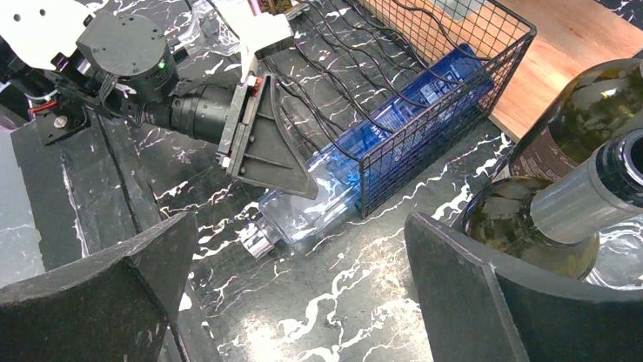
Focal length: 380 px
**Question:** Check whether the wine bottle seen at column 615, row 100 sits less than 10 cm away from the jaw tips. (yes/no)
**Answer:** no

